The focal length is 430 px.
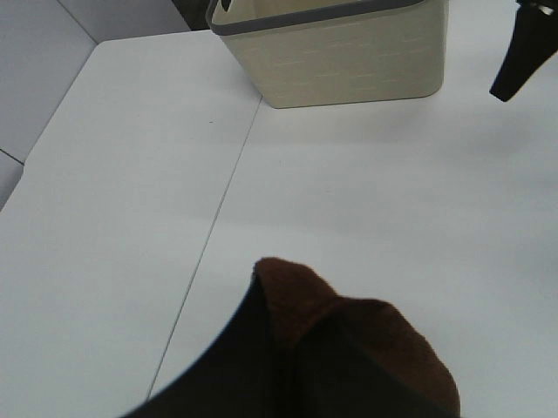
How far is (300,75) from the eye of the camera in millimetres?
713

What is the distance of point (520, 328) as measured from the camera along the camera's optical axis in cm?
49.2

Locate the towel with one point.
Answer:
(349, 349)

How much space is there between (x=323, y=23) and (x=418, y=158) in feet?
0.794

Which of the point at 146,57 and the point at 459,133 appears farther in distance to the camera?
the point at 146,57

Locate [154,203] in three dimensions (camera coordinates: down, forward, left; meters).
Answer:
(0.025, 0.816, 0.232)

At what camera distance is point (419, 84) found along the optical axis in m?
0.675

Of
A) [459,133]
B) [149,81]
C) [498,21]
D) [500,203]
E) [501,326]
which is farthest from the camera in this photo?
[149,81]

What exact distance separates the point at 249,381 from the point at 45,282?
88.4 cm

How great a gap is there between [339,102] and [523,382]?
48.8 cm

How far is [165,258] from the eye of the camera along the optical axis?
2.432 feet

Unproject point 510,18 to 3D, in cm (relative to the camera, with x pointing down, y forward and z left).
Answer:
(-28.0, 70.9, -38.1)

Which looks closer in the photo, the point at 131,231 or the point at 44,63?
the point at 131,231

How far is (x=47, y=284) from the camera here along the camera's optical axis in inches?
32.23

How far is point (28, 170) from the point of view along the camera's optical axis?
1.028m

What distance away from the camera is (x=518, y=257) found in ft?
1.735

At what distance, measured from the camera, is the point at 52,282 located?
0.816 meters

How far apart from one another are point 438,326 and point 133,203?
58.5 centimetres
